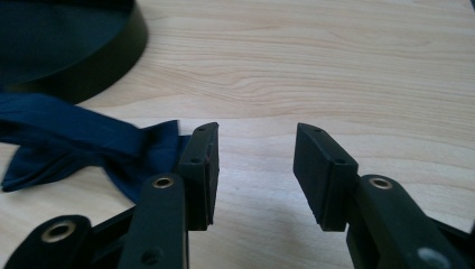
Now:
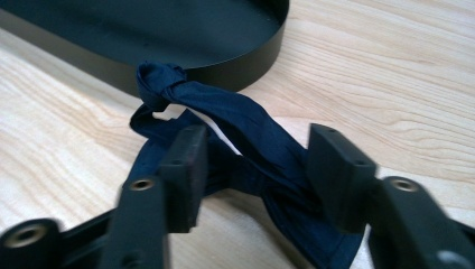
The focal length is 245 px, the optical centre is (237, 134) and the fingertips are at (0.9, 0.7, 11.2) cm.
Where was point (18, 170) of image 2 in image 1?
out of view
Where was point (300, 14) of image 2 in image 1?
[170, 12]
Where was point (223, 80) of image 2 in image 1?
[82, 81]
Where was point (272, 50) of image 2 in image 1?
[131, 48]
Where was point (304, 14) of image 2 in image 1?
[173, 11]
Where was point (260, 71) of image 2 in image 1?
[123, 67]
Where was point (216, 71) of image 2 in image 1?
[68, 74]
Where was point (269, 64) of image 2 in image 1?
[133, 60]
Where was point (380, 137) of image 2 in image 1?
[222, 96]
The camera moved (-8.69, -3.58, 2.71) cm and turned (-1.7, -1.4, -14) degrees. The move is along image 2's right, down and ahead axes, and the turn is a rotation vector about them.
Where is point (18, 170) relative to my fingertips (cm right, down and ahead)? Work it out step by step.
Match in image 1: out of view, so can't triangulate
Depth by eye ≈ 13.0 cm
Right of the camera ≈ -11.8 cm
Down from the camera ≈ 2.0 cm
Offset = (right, down, depth) - fingertips = (-11.8, 2.0, 13.0) - (0.9, 0.7, 11.2) = (-12.7, 1.3, 1.8) cm
Would closing now pinch that exact spot? no
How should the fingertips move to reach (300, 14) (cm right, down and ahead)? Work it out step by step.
Match in image 1: (170, 12)
Lens distortion: small
Without the rotation = (170, 12) rotated by (1.7, 1.4, 14) degrees = (208, -9)
Shift in x = 208 - 300 = -92 px
Pixels from centre = 208 - 237 = -29 px
Depth = (focal length · move right - pixels from centre · move ahead) / shift = (245 · (-8.69) - (-29) · 2.71) / (-92) = (-2129.05 - (-78.59)) / (-92) = -2050.46 / (-92) = 22.3 cm
Right of the camera ≈ 5.9 cm
Down from the camera ≈ -11.1 cm
Offset = (right, down, depth) - fingertips = (5.9, -11.1, 22.3) - (0.9, 0.7, 11.2) = (5.0, -11.8, 11.1) cm
Would closing now pinch that exact spot? no
